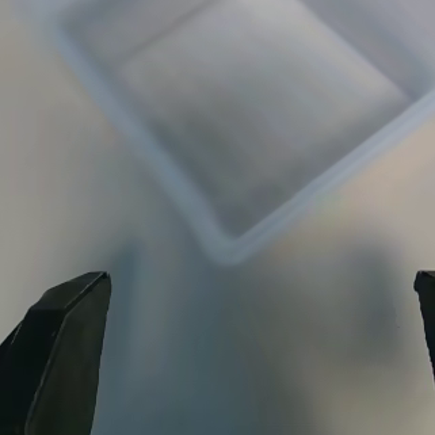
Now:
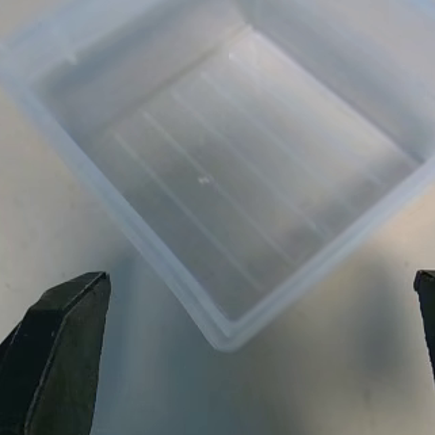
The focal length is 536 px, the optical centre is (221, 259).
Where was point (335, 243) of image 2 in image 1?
[330, 171]
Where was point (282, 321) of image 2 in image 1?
[279, 240]
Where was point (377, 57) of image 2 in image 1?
[380, 0]
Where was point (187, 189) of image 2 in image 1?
[197, 120]
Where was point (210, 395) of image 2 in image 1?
[212, 302]
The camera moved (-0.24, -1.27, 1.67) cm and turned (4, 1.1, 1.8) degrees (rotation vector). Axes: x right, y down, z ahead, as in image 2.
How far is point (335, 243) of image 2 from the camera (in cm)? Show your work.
Same point in image 1: (330, 171)
Lens distortion: small
Corrected for the turn = (330, 171) rotated by (-4, -1.1, -1.8) degrees = (316, 206)
Disparity in y = 206 - 243 = -37 px
Pixels from centre = 206 - 259 = -53 px
Depth = (focal length × move down - pixels from centre × move ahead) / disparity = (536 × (-1.27) - (-53) × 1.67) / (-37) = (-680.72 - (-88.51)) / (-37) = -592.21 / (-37) = 16.0 cm
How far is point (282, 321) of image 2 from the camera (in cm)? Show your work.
Same point in image 1: (279, 240)
Lens distortion: small
Corrected for the turn = (279, 240) rotated by (-4, -1.1, -1.8) degrees = (269, 276)
Disparity in y = 276 - 321 = -45 px
Pixels from centre = 276 - 259 = 17 px
Depth = (focal length × move down - pixels from centre × move ahead) / disparity = (536 × (-1.27) - 17 × 1.67) / (-45) = (-680.72 - 28.39) / (-45) = -709.11 / (-45) = 15.8 cm
